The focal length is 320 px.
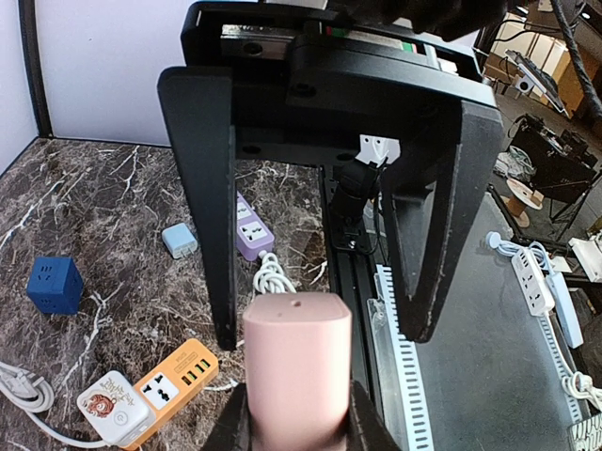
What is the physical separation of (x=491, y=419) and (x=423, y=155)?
18.94 inches

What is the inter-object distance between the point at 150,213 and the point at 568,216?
349.3 cm

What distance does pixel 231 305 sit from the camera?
87 mm

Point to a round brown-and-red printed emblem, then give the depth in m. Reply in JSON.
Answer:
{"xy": [97, 406], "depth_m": 0.225}

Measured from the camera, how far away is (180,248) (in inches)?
18.25

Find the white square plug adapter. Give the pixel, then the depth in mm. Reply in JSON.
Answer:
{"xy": [114, 420], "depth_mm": 221}

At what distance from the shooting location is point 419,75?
0.274ft

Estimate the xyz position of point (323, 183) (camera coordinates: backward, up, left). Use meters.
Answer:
(-0.680, 0.092, -0.063)

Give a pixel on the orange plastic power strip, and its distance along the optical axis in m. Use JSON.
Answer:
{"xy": [179, 371], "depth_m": 0.326}

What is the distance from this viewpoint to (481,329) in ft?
1.589

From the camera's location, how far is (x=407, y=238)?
0.124m

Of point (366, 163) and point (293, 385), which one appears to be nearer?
point (293, 385)

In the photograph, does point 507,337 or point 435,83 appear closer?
point 435,83

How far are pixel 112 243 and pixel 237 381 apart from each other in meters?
0.292

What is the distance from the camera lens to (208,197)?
8.0 cm

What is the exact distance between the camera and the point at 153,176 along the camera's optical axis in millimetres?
592

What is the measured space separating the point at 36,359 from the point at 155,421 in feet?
0.641

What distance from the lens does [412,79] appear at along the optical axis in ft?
0.272

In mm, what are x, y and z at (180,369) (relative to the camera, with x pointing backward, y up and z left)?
(-328, -163, 129)

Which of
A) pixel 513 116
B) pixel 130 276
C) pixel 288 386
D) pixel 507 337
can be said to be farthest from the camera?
pixel 513 116
